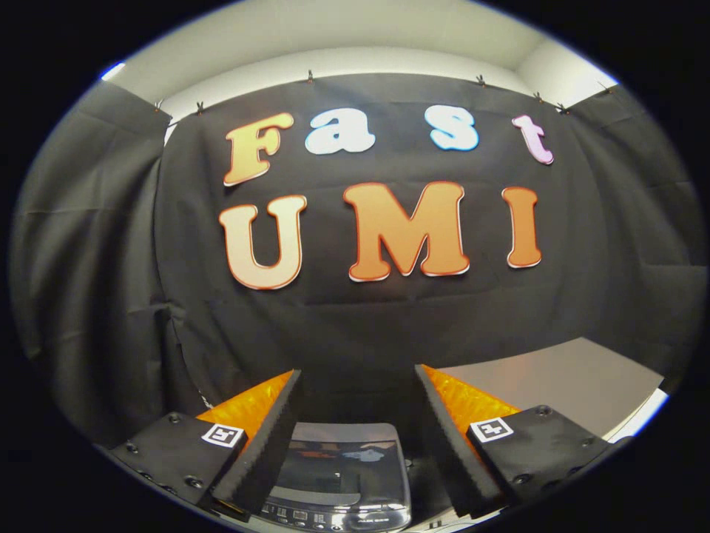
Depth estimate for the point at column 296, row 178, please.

0.781 m.

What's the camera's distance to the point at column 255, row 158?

0.811 m.

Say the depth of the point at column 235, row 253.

0.776 m.

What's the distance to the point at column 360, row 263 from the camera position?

0.730 m.

